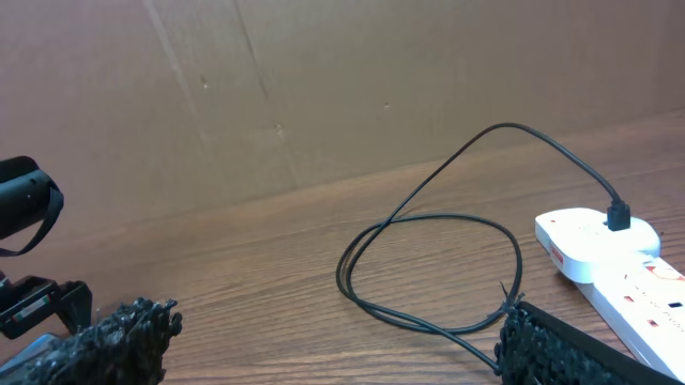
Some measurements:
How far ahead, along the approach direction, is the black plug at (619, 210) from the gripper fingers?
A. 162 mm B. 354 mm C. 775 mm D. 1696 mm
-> A. 162 mm
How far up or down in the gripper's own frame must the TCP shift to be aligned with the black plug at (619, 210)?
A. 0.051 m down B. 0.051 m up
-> A. 0.051 m down
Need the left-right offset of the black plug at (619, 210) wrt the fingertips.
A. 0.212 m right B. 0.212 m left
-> A. 0.212 m right
